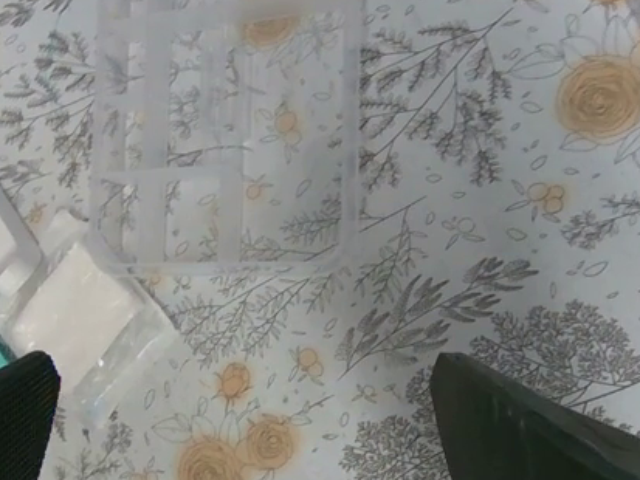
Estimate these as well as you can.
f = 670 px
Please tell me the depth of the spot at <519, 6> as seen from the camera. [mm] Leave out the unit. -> 351
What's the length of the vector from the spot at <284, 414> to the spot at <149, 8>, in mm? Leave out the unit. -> 257
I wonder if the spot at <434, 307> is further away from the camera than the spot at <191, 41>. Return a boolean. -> false
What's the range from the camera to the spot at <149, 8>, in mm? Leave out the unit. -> 412
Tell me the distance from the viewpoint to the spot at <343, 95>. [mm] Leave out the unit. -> 371
